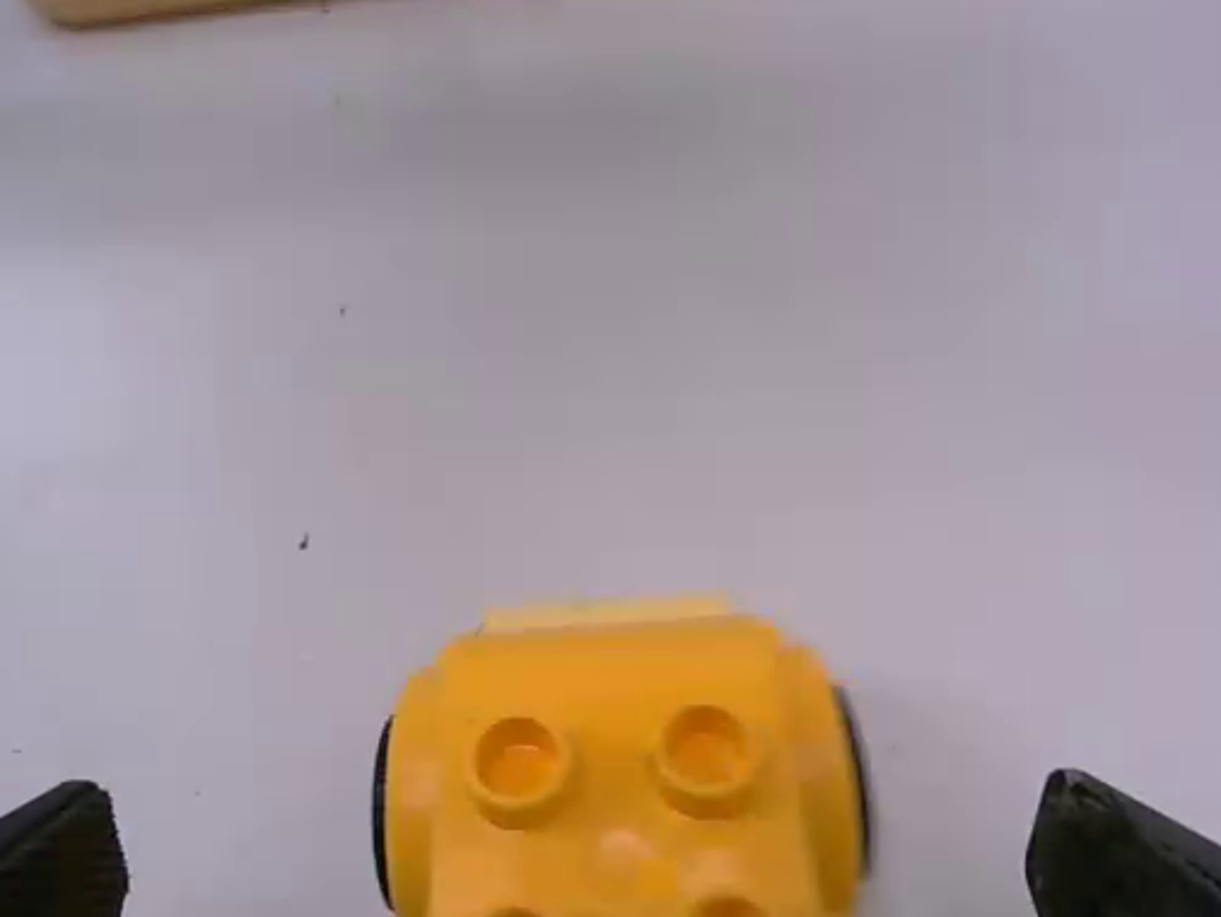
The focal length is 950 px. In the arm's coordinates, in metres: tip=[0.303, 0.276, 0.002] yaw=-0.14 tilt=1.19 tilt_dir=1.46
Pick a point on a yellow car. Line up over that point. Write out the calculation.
Yellow car: at (623, 874)
Spot straight below the gripper: (572, 830)
Offset right in the picture ≈ 0.005 m
Offset up in the picture ≈ -0.009 m
Picture right, in the arm's axes = (cos(yaw), sin(yaw)) = (cos(-0.14), sin(-0.14)) = (0.990, -0.140)
Picture up, in the arm's axes = (-sin(yaw), cos(yaw)) = (0.140, 0.990)
Move = offset right · picture right + offset up · picture up = 0.005 · (0.990, -0.140) + (-0.009) · (0.140, 0.990) = (0.004, -0.010) m
Target = tip + move = (0.303, 0.276) + (0.004, -0.010) = (0.307, 0.266) m
Length of the move = √(0.004² + (-0.010)²) = 0.011 m
Lined up already (within 0.02 m)? 0.011 < 0.02, so yes
